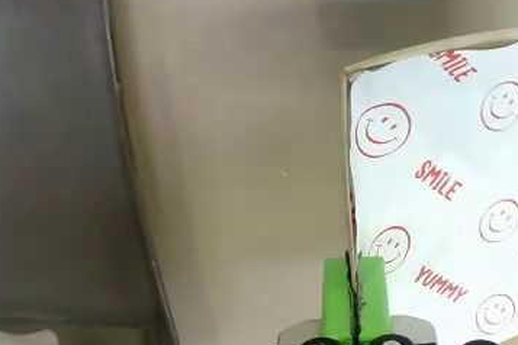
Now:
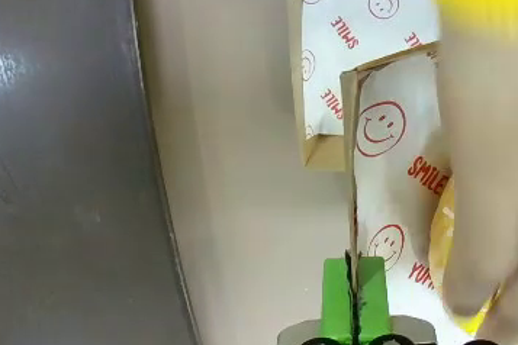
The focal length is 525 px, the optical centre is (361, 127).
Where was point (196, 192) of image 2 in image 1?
[153, 42]
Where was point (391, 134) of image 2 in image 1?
moved
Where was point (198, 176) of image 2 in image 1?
[156, 21]
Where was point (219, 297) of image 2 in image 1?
[178, 189]
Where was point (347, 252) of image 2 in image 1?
on the gripper
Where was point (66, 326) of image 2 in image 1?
out of view
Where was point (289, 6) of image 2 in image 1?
out of view
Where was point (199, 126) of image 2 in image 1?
out of view
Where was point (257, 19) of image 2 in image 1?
out of view
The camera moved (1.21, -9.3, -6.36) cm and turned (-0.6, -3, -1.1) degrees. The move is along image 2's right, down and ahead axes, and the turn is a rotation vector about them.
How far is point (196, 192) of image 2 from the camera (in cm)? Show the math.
Same point in image 1: (153, 42)
Lens distortion: too large to triangulate
Depth by eye ≈ 33.3 cm
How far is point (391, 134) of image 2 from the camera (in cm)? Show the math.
Same point in image 1: it moved, so can't triangulate
Depth by eye ≈ 13.8 cm
